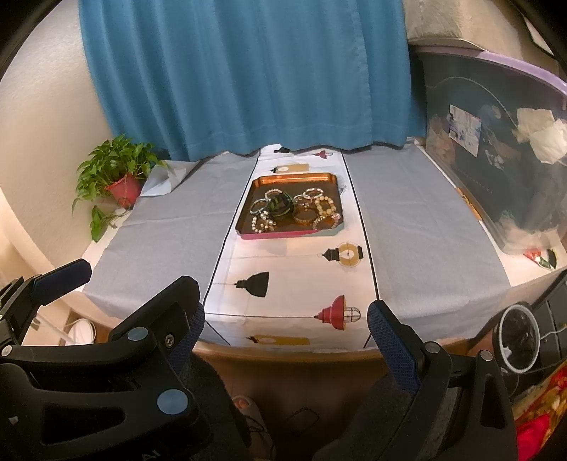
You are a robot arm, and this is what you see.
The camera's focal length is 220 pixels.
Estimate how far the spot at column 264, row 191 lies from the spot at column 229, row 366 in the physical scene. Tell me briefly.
~27.1 in
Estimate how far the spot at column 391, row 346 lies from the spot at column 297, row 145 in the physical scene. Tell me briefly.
~30.2 in
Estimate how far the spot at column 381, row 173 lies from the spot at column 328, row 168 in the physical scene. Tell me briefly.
~6.8 in
